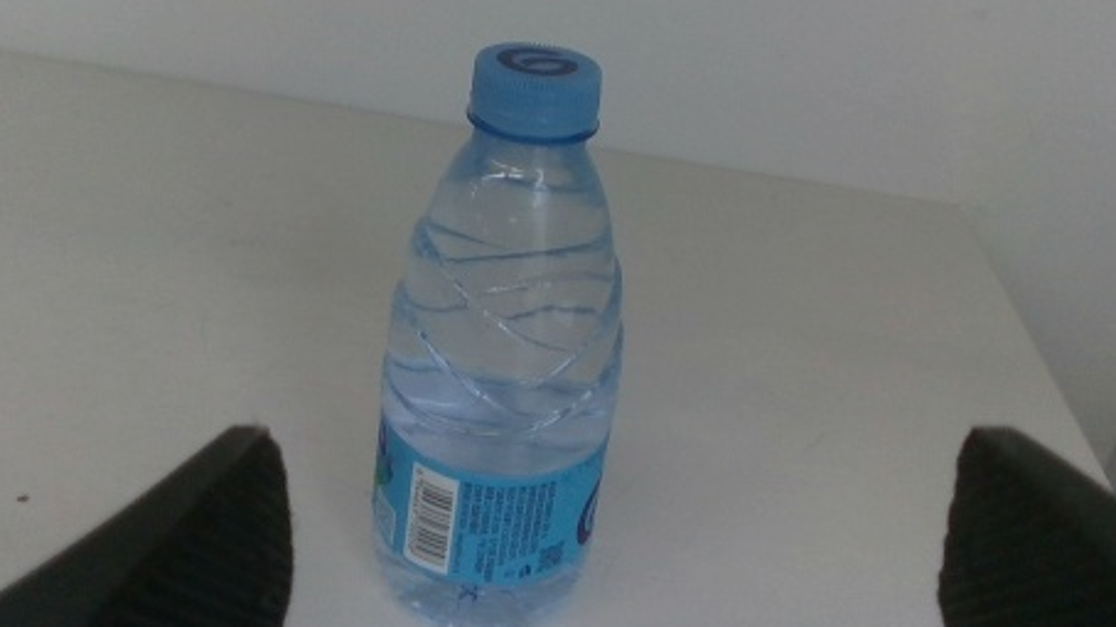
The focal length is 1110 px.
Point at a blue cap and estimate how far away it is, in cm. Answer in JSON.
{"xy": [537, 79], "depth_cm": 26.5}
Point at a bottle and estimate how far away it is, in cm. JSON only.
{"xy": [505, 328], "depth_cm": 27.4}
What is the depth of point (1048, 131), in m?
0.636
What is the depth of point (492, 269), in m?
0.272
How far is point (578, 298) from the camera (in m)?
0.277
